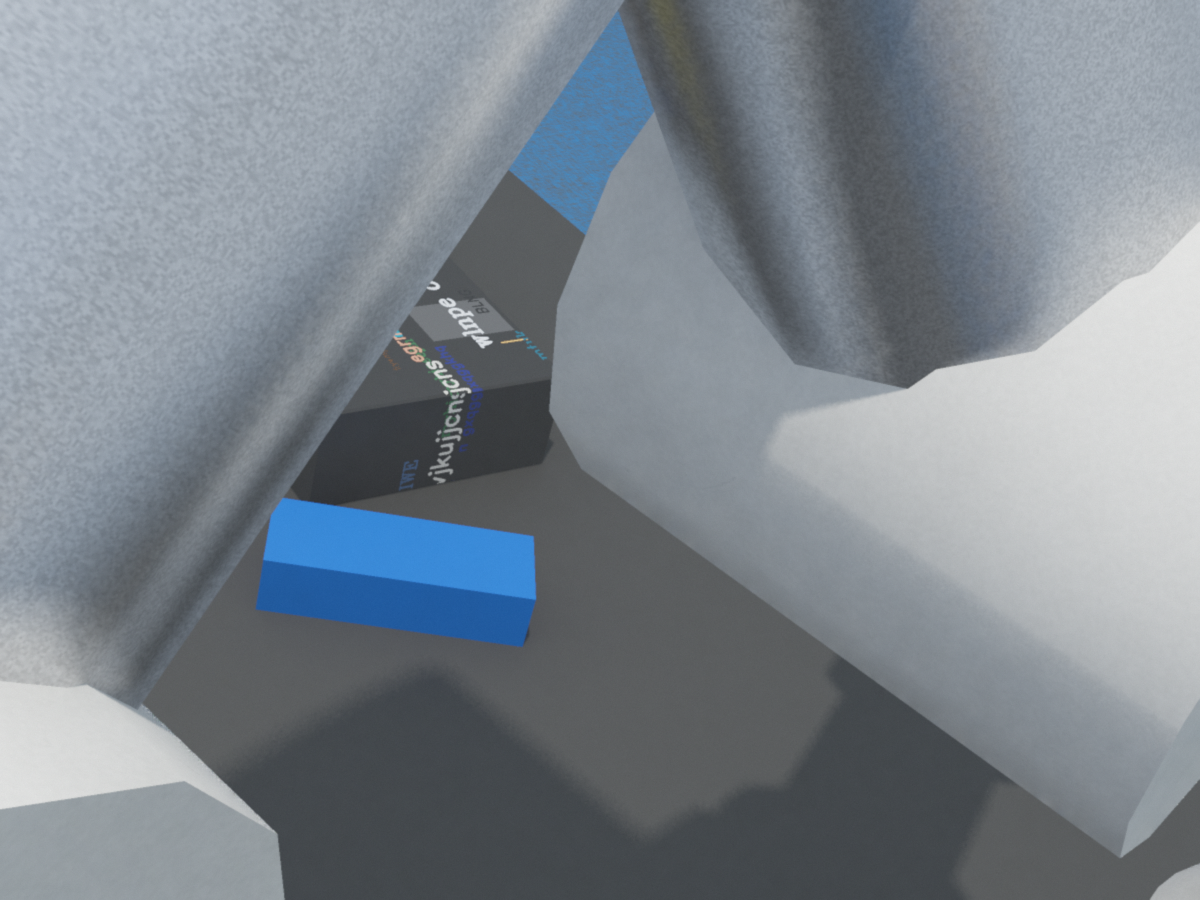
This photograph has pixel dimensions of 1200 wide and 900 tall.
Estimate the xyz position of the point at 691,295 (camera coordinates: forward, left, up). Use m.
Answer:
(0.208, -0.012, 0.020)

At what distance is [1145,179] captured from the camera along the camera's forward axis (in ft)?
0.590

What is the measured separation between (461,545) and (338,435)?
0.176 ft

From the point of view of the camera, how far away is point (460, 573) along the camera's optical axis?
48.7cm

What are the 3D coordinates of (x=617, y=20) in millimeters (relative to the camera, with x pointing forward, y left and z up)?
(3496, -37, 914)

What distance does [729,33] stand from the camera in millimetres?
172

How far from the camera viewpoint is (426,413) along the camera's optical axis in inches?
20.80

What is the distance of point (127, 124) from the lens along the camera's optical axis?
12.5 centimetres

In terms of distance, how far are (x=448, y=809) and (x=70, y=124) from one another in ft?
1.100

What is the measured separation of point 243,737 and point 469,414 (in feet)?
0.471

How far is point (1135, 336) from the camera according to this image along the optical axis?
18.3 centimetres

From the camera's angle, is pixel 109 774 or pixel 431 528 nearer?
pixel 109 774

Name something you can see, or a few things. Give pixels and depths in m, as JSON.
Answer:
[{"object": "block", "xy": [398, 573], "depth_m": 0.480}]

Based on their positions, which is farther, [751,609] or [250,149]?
[751,609]

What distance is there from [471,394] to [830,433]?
34.3 centimetres

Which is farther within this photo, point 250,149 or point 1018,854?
point 1018,854

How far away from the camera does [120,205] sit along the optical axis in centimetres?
12.6

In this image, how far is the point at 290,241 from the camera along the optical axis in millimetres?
134
